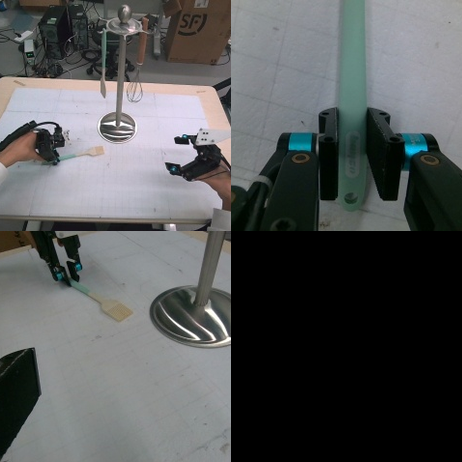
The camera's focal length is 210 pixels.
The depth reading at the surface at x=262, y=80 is 10 cm.
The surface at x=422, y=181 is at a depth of 6 cm.
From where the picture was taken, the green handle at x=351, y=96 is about 9 cm away.
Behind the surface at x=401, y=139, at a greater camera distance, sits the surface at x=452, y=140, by 4 cm.
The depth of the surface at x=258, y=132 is 11 cm.
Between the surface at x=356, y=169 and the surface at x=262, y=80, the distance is 6 cm.
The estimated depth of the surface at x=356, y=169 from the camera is 9 cm.
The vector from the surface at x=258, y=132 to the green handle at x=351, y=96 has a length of 5 cm.
